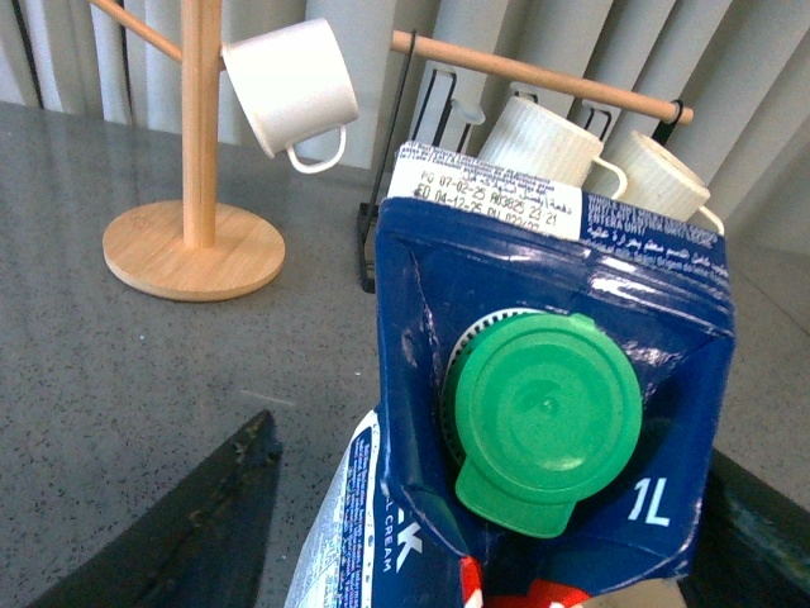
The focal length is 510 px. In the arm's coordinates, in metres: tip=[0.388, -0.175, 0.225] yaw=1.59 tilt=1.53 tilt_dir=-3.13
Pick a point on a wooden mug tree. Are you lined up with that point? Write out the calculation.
Wooden mug tree: pixel (189, 191)
Spot straight below the gripper: (449, 417)
Error right in the picture ≈ -0.143 m
Error up in the picture ≈ 0.268 m
Picture right, in the arm's axes = (cos(yaw), sin(yaw)) = (cos(1.59), sin(1.59)) = (-0.019, 1.000)
Picture up, in the arm's axes = (-sin(yaw), cos(yaw)) = (-1.000, -0.019)
Move = error right × picture right + error up × picture up = -0.143 × (-0.019, 1.000) + 0.268 × (-1.000, -0.019) = (-0.265, -0.148) m
New position = tip + move = (0.388, -0.175) + (-0.265, -0.148) = (0.123, -0.323) m
Distance to move = √((-0.265)² + (-0.148)²) = 0.304 m
Lined up (within 0.02 m)? 0.304 ≥ 0.02, so no
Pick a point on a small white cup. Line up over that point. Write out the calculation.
Small white cup: pixel (290, 86)
Spot straight below the gripper: (449, 417)
Error right in the picture ≈ -0.083 m
Error up in the picture ≈ 0.257 m
Picture right, in the arm's axes = (cos(yaw), sin(yaw)) = (cos(1.59), sin(1.59)) = (-0.019, 1.000)
Picture up, in the arm's axes = (-sin(yaw), cos(yaw)) = (-1.000, -0.019)
Move = error right × picture right + error up × picture up = -0.083 × (-0.019, 1.000) + 0.257 × (-1.000, -0.019) = (-0.255, -0.088) m
New position = tip + move = (0.388, -0.175) + (-0.255, -0.088) = (0.133, -0.263) m
Distance to move = √((-0.255)² + (-0.088)²) = 0.270 m
Lined up before moving (within 0.02 m)? 0.270 ≥ 0.02, so no
